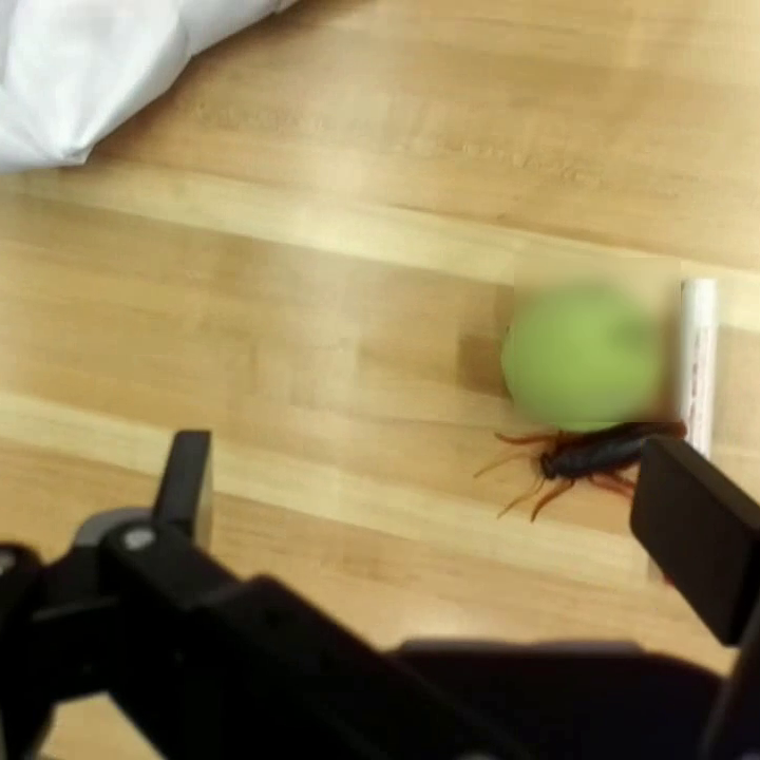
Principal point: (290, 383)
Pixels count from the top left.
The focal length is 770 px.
Estimate the offset from the camera to the green tennis ball in millimeters, expressed along x right, y down, z forward. (116, -7, 303)
